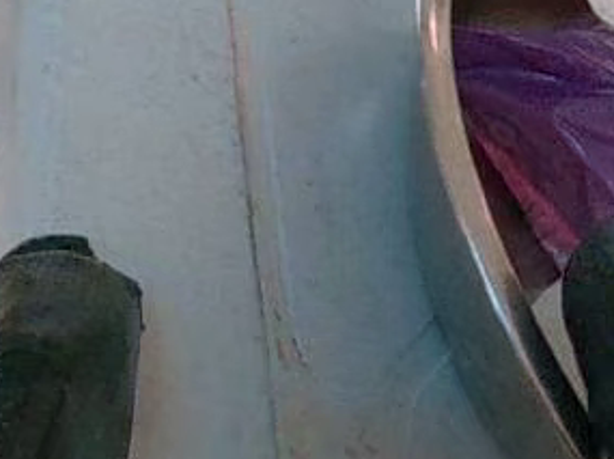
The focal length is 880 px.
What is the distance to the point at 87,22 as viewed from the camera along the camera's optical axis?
12.4 cm

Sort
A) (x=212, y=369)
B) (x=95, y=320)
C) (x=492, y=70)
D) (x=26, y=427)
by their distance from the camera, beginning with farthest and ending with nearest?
(x=492, y=70), (x=212, y=369), (x=95, y=320), (x=26, y=427)

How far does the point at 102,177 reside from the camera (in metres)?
0.116

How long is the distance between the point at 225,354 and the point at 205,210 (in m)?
0.020

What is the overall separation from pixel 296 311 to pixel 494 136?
4.4 cm

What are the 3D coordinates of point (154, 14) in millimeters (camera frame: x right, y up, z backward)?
(-23, 33, -133)

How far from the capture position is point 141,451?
99 millimetres

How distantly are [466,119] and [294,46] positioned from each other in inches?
1.24

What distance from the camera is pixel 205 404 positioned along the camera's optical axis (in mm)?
106

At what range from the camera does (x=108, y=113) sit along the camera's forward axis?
0.119 meters

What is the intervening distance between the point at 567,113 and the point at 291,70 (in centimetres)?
4.4

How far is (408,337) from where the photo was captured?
120 millimetres

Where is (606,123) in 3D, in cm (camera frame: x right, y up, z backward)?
(4.4, 1.6, -12.8)

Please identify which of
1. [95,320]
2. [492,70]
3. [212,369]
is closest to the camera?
[95,320]

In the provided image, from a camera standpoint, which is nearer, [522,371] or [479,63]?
[522,371]

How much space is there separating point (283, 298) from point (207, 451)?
23 mm

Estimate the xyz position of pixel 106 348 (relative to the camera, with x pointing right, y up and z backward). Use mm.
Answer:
(-19, -12, -84)

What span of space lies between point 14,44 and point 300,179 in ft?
0.147

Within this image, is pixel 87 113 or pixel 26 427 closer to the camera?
pixel 26 427

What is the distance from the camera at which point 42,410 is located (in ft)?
0.224

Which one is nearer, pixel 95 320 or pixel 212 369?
pixel 95 320

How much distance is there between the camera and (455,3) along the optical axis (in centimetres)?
15.3

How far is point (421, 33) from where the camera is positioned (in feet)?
0.394
